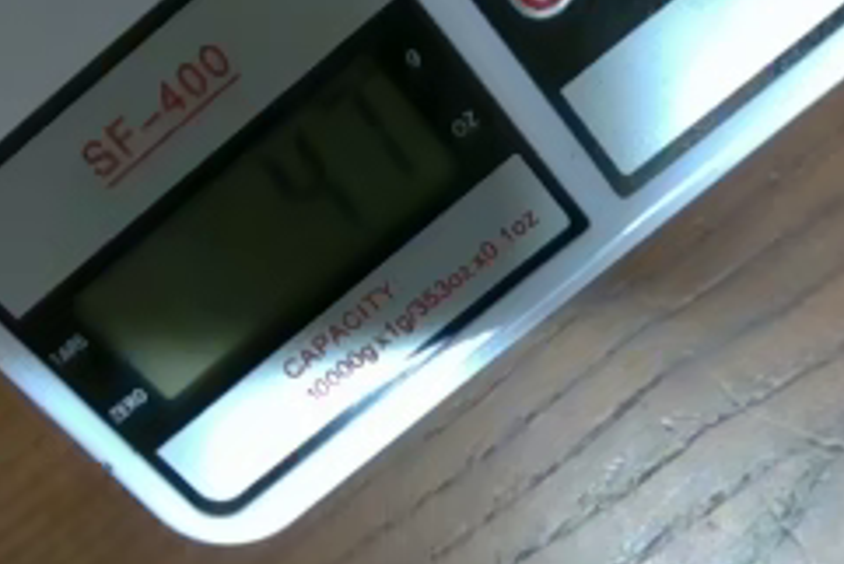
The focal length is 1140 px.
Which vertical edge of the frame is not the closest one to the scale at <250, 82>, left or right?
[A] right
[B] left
A
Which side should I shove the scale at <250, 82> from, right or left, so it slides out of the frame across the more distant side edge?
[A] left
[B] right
A
